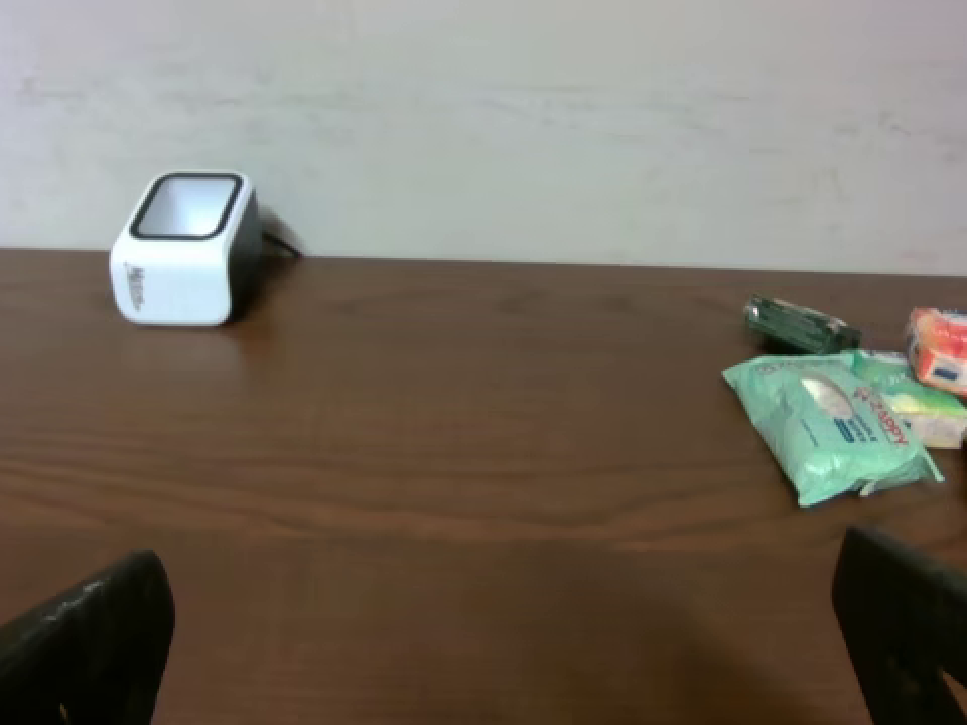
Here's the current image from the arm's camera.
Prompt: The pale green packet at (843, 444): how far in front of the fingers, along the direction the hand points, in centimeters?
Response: about 22.6 centimeters

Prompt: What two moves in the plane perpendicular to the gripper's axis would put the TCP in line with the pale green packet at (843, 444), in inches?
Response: right 7.4 inches; down 4.5 inches

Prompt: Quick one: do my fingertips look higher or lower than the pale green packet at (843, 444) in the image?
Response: lower

